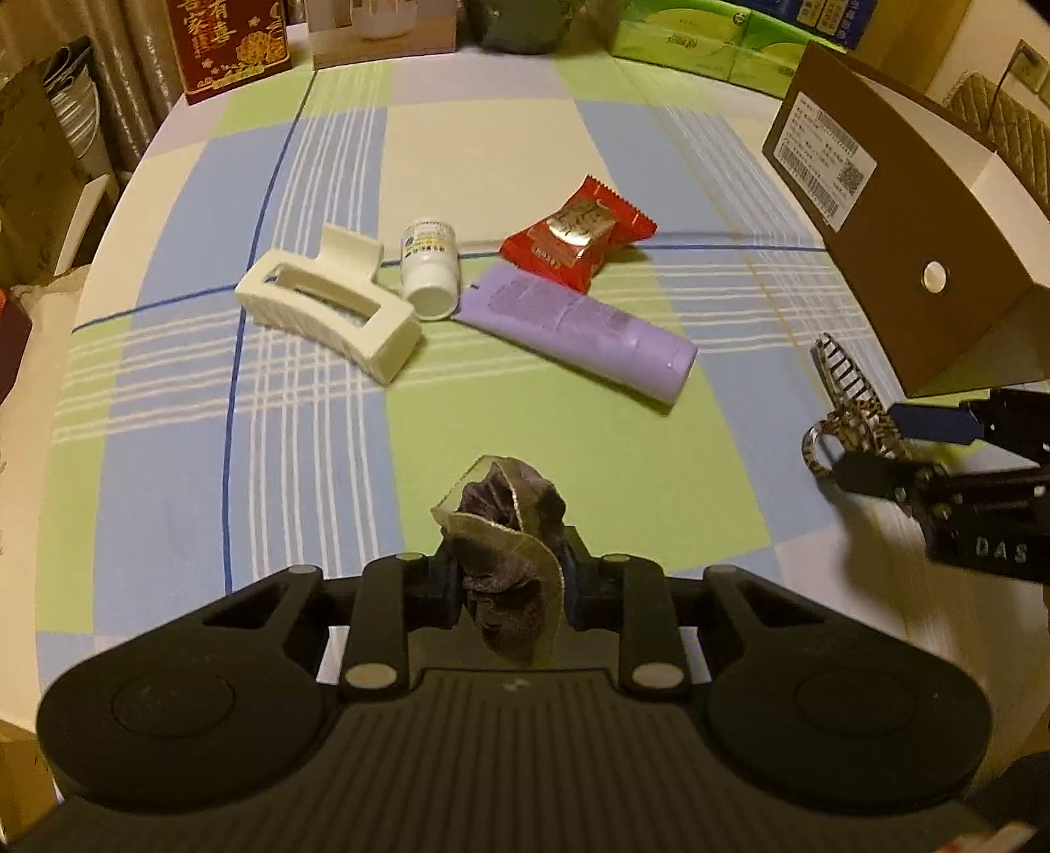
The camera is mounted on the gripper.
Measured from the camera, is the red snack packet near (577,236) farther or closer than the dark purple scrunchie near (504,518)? farther
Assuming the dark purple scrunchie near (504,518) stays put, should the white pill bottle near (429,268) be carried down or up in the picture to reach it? down
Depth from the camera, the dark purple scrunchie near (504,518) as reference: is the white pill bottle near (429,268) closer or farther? farther
